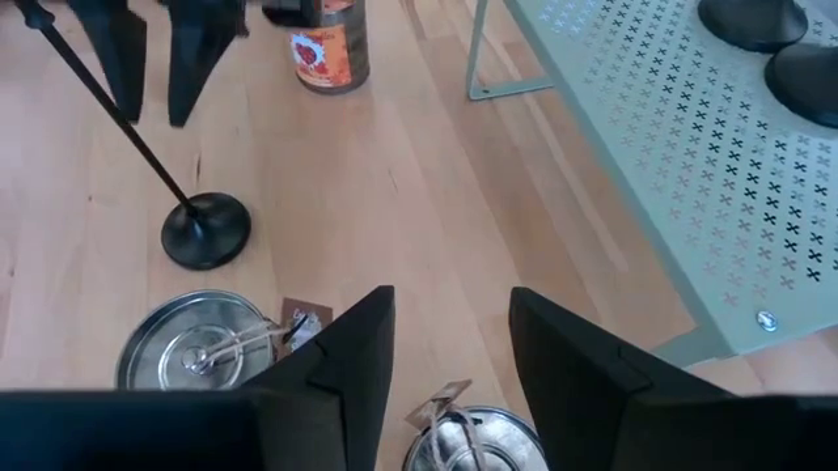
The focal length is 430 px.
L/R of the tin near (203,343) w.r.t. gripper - left
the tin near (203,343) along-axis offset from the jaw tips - 0.09 m
